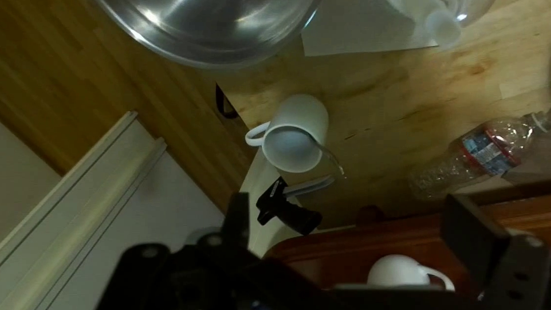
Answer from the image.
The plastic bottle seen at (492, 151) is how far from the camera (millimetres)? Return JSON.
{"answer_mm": 462}

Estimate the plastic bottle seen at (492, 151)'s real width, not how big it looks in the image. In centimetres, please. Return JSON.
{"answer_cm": 7.1}

